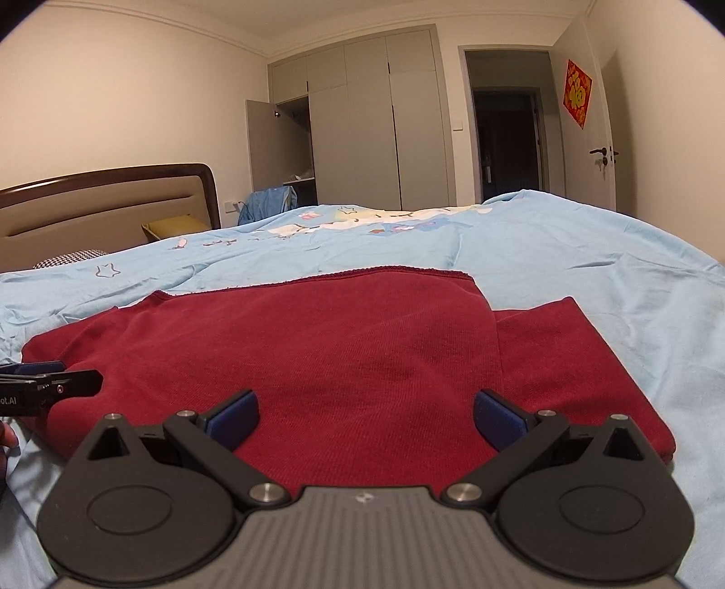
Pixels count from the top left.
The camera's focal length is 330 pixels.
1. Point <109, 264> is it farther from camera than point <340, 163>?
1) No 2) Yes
1) No
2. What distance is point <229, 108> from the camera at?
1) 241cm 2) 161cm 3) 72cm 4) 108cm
1) 241cm
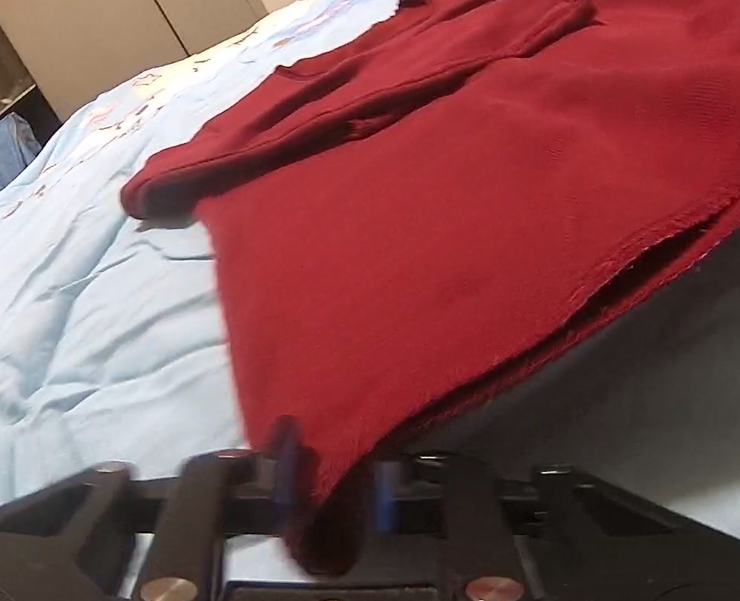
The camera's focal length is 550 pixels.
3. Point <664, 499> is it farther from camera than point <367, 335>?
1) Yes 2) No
2) No
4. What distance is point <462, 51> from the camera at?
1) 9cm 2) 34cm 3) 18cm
2) 34cm
